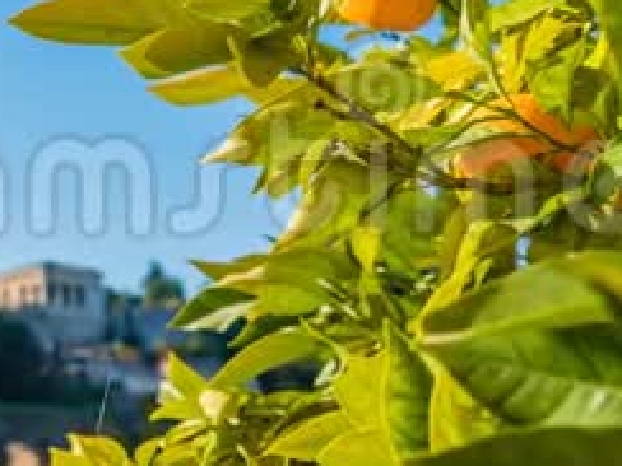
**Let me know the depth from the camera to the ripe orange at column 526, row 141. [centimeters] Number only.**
94.9

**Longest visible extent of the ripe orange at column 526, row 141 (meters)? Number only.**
0.073

